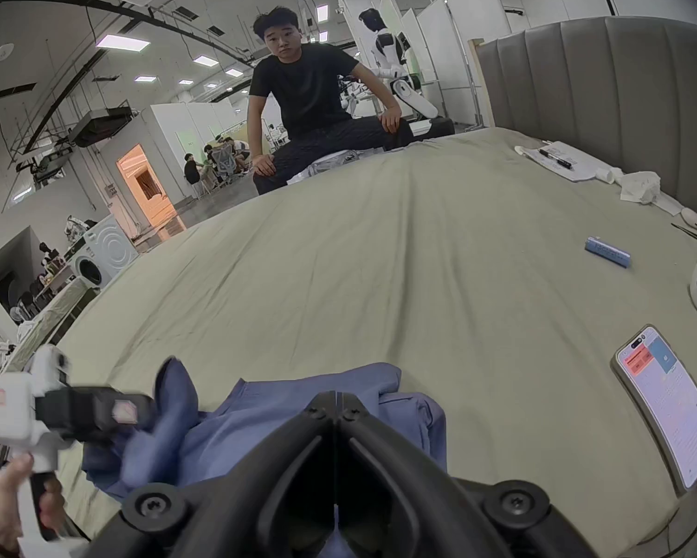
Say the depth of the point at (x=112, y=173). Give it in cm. Around 509.4 cm.
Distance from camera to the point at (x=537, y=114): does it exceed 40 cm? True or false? True
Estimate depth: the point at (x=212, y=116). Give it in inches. The point at (x=212, y=116) sits about 235.8 in away.
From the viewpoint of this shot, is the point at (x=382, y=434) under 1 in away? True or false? False
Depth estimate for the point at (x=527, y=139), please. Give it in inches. Close to 24.2 in.
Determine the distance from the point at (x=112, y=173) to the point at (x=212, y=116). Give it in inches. ~132.8 in
